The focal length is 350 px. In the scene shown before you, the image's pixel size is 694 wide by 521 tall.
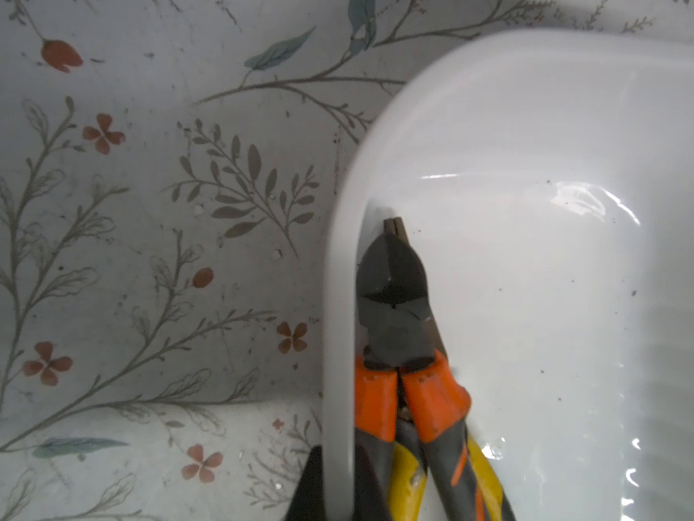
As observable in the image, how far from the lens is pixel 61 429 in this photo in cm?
11.6

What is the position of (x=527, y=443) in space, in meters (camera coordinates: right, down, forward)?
(0.073, 0.070, 0.143)

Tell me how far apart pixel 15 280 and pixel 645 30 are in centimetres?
26.8

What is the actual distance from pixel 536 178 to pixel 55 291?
0.179 m

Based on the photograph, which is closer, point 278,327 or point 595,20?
point 278,327

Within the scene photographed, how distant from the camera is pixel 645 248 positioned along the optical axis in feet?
0.474

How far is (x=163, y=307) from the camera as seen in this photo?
0.122 meters

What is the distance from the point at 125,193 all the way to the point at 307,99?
2.82 inches

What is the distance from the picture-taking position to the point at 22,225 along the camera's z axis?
112 mm

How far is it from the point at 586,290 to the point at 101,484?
0.197 metres

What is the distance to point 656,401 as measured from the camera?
5.81 inches

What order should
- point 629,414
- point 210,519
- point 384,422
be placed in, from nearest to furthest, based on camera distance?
point 384,422 → point 210,519 → point 629,414

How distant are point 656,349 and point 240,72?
0.194m

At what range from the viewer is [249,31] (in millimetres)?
125

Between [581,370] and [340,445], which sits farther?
[581,370]

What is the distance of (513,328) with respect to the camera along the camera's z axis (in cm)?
13.9

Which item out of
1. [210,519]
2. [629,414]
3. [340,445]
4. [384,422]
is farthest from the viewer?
[629,414]

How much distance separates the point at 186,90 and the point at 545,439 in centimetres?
18.8

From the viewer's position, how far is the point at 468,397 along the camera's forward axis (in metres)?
0.113

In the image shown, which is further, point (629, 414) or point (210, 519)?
point (629, 414)

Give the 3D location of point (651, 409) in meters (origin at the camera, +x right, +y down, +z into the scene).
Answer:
(0.127, 0.058, 0.148)

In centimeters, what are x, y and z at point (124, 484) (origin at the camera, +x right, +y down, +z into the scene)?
(-8.0, 7.5, 12.1)

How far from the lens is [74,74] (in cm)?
11.4
